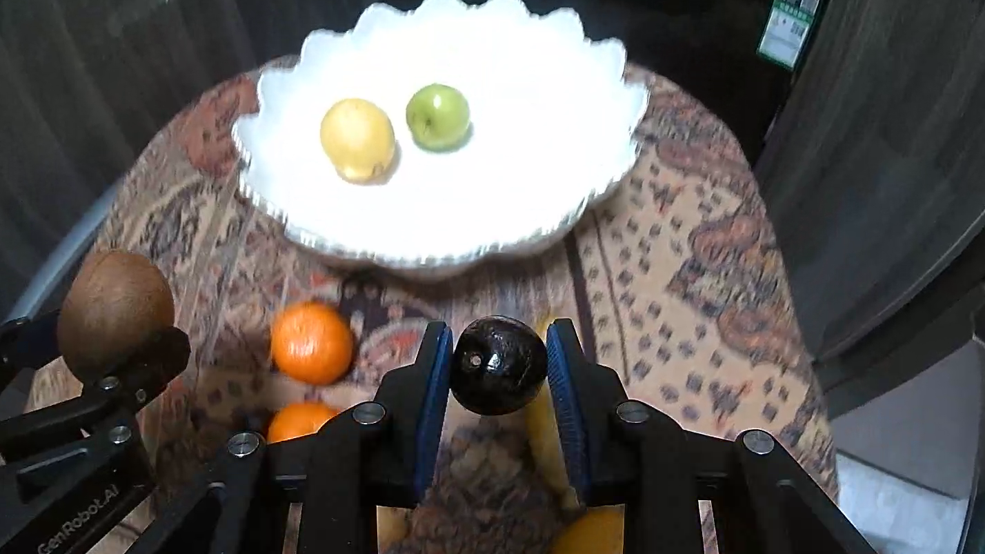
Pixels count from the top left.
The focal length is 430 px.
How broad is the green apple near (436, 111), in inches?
1.8

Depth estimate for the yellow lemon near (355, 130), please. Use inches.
10.7

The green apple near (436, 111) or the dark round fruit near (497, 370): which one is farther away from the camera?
green apple

